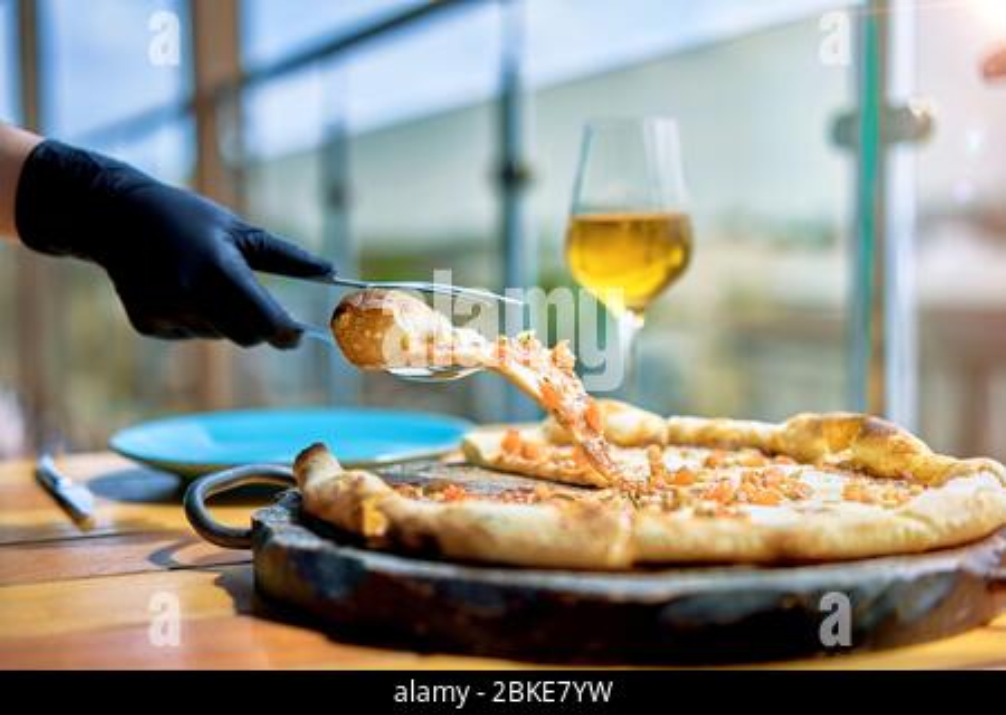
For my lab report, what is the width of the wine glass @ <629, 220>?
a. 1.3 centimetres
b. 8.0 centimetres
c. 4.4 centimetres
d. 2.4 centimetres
b.

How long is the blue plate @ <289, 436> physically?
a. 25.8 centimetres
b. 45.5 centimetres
a.

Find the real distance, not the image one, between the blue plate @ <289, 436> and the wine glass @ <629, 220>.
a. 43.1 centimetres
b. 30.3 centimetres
b.

